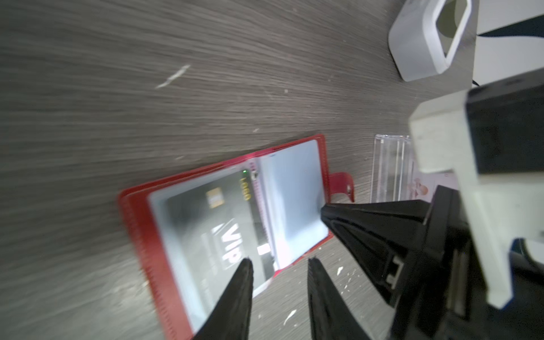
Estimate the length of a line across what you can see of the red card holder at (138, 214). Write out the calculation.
True span ≈ 14.9 cm
Opposite edges: (142, 269), (325, 203)
Span in pixels = √((325 − 142)² + (269 − 203)²) = 195 px
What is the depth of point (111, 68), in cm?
9.5
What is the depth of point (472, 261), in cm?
9.7
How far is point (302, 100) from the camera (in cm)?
16.7
